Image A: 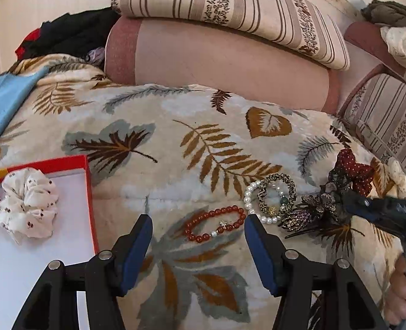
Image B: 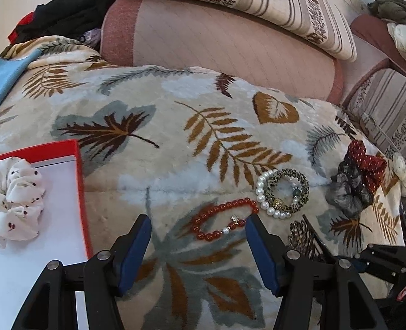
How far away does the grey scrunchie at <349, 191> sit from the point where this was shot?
21.9 cm or so.
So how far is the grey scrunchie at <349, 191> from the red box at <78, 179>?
My estimate is 34.4 cm.
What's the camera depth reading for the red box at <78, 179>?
Roughly 13.4 cm.
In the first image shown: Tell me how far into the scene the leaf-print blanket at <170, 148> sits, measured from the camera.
Roughly 26.8 cm.
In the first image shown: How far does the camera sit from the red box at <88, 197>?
15.8 cm from the camera.
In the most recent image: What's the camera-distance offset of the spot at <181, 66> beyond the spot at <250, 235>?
Depth difference is 31.0 cm.
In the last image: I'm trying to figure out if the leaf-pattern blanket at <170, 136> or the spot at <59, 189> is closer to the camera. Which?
It's the spot at <59, 189>.
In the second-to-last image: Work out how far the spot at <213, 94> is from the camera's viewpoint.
The depth is 44.2 cm.
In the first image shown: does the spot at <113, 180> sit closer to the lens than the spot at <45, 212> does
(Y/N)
N
